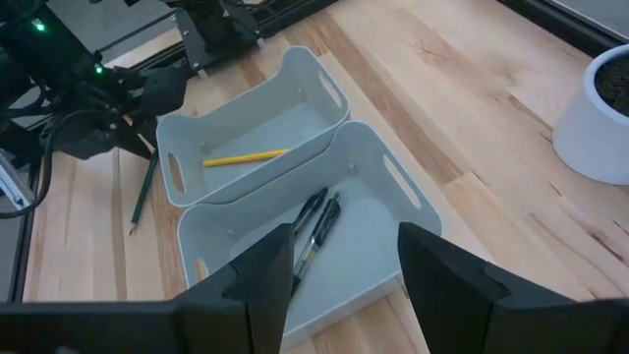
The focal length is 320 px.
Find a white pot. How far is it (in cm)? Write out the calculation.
Pixel: (591, 133)
Opposite edges: (590, 64), (590, 177)
Apparent size = 177 - 64 = 113 px
Real size ≈ 9.9 cm
Distance from the camera = focal length · real size / apparent size = 320 · 9.9 / 113 = 28.0 cm
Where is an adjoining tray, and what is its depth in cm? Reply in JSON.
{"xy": [352, 275], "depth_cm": 29.9}
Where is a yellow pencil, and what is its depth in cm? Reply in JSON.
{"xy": [241, 158], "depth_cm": 40.2}
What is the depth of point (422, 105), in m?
0.38
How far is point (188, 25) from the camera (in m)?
0.57
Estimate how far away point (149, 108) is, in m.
0.36
